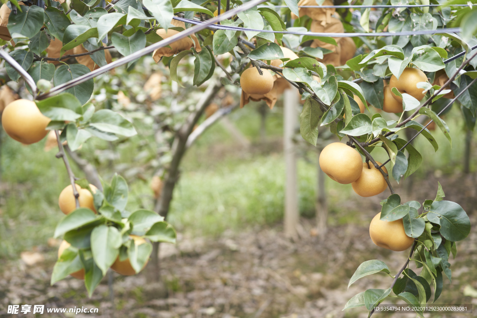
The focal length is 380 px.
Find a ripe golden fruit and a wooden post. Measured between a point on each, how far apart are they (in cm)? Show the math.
Ripe golden fruit: at (389, 234), depth ≈ 73.2 cm
Wooden post: at (290, 163), depth ≈ 283.0 cm
Offset in the image plane ≈ 14.7 cm
Depth offset = 283.0 - 73.2 = 209.8 cm
Straight-line distance = sqrt(offset in the image plane^2 + depth offset^2) = sqrt(14.7^2 + 209.8^2) = 210.3 cm
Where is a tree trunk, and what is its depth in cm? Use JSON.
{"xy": [175, 163], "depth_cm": 185.7}
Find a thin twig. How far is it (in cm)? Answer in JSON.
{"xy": [73, 55], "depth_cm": 75.7}
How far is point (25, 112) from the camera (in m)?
0.61
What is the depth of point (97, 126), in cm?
62.6
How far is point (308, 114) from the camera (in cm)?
78.5
